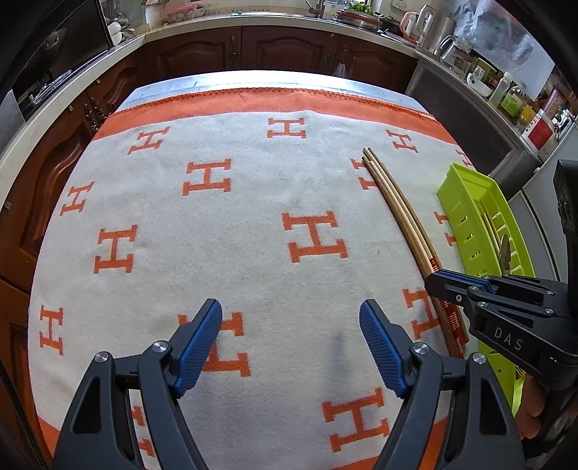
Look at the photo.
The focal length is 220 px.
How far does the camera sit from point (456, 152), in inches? 12 inches.
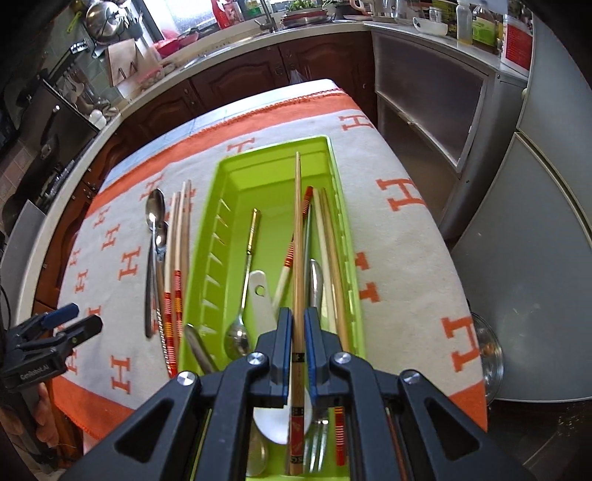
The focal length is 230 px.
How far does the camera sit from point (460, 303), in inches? 6 inches.
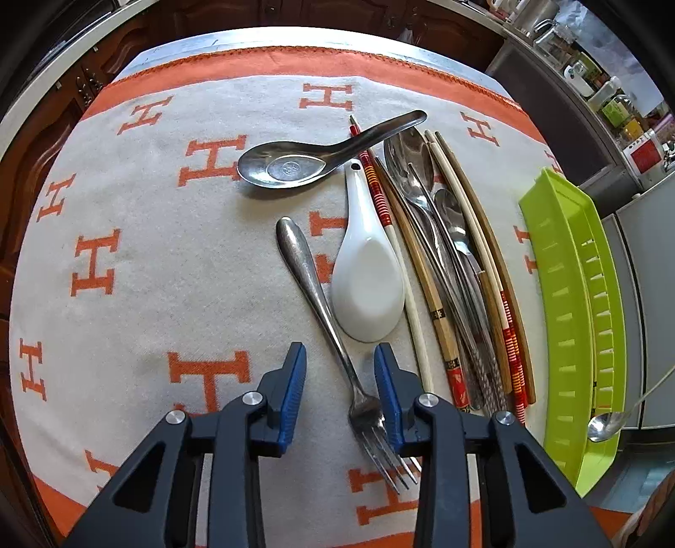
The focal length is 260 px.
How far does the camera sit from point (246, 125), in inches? 6 inches.
